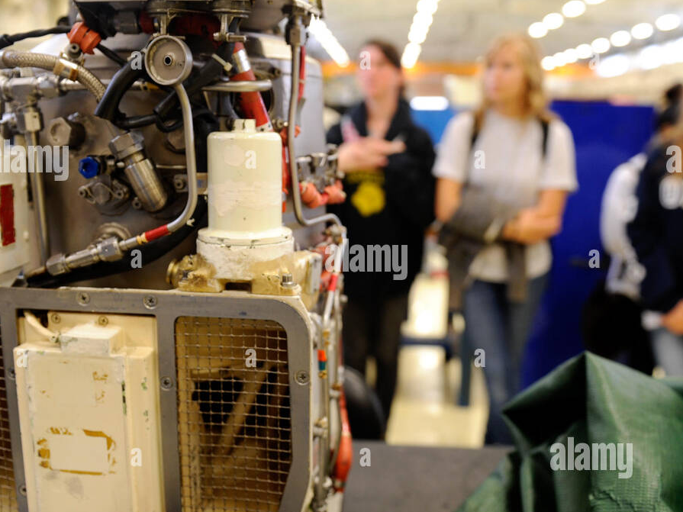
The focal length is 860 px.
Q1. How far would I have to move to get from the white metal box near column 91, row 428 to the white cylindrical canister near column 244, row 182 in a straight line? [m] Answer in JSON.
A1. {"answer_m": 0.32}

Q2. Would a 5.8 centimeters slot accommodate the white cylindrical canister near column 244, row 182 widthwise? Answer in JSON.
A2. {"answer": false}

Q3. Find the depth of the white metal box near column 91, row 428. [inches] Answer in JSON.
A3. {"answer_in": 37}

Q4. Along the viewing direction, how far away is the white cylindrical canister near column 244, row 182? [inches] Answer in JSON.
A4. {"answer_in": 37}

